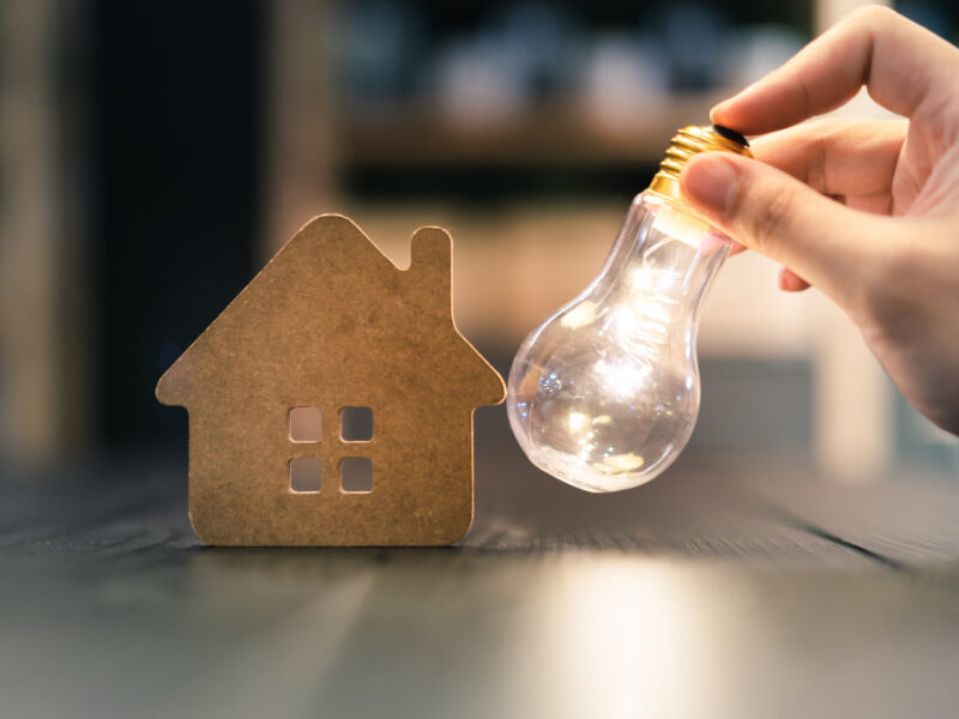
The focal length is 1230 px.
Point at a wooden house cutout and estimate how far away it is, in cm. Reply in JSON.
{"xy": [318, 397], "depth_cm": 36.1}
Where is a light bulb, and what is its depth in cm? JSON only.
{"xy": [626, 342], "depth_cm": 35.0}
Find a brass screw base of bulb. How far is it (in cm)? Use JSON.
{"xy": [688, 150], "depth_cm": 34.3}
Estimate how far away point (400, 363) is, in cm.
36.0
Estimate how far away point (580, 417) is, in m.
0.342
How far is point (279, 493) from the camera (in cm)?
35.8
